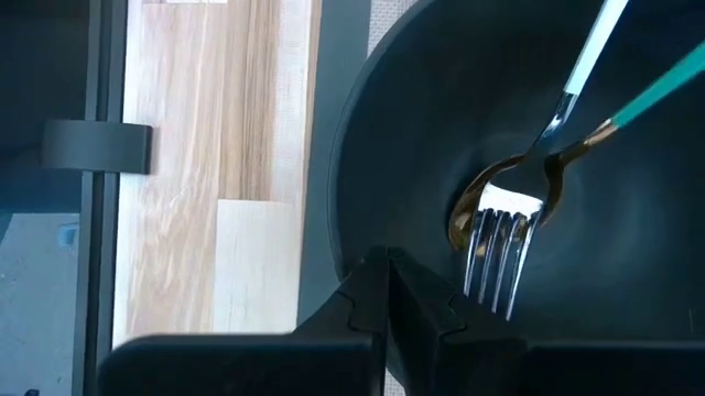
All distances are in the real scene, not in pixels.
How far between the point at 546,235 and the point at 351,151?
0.342ft

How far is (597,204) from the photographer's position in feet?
0.542

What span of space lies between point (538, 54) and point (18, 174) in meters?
0.261

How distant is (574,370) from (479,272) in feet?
0.407

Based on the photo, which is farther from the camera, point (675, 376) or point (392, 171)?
point (392, 171)

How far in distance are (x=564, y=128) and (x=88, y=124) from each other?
0.224m

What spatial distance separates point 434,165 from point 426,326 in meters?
0.104

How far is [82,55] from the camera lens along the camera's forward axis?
0.602 feet

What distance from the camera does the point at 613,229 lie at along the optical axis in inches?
6.46

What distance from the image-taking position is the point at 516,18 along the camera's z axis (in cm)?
13.9

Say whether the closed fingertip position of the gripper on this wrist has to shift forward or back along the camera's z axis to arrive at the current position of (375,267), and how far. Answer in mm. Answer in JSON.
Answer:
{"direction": "back", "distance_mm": 22}

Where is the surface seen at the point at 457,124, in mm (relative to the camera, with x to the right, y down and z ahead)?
(46, -33, 158)

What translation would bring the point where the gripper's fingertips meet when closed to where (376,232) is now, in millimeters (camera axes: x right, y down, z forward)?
(-2, -5, 33)

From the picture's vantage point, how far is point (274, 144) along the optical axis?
0.176m

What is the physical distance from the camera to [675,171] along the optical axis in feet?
0.507

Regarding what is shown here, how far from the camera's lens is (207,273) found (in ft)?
0.588

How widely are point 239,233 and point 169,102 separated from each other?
0.076m

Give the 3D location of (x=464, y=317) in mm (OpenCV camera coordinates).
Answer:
(20, 21, 63)

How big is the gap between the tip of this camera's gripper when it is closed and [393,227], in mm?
41

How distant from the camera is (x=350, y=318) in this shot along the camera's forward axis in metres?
0.063

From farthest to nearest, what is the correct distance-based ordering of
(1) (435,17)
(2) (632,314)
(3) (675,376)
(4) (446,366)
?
(2) (632,314) → (1) (435,17) → (4) (446,366) → (3) (675,376)

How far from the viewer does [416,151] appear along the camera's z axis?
15.3 centimetres

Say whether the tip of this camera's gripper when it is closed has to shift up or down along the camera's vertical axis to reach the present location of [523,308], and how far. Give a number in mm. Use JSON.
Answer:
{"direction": "down", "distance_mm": 30}

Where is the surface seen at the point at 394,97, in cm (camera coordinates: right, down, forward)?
(1.6, -4.0, 13.8)

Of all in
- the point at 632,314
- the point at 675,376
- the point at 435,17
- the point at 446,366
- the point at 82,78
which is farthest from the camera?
the point at 82,78

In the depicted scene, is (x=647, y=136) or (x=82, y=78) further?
(x=82, y=78)
